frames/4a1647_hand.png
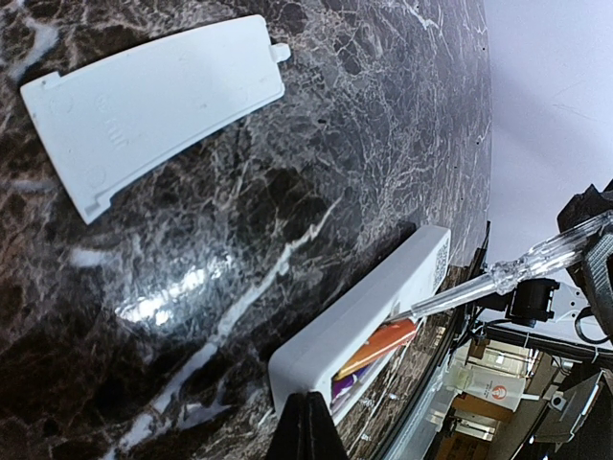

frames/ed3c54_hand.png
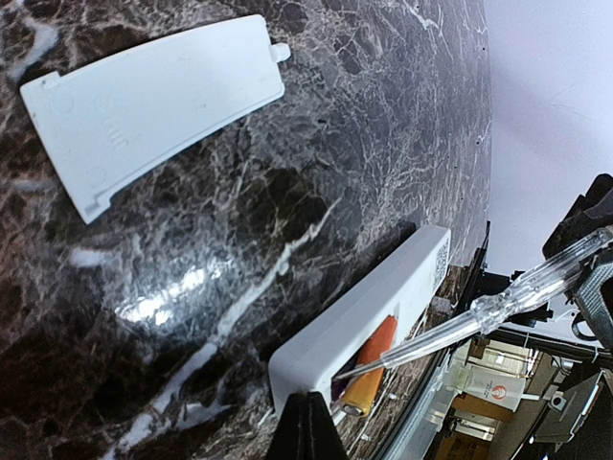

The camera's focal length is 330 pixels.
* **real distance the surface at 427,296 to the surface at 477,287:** 416 mm
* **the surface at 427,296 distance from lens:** 167 mm
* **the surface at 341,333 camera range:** 104 mm
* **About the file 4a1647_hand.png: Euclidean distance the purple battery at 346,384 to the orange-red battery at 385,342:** 22 mm
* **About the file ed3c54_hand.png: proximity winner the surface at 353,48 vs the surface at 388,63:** the surface at 353,48
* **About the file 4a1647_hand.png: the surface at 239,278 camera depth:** 87 mm
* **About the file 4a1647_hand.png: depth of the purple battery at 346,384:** 106 mm
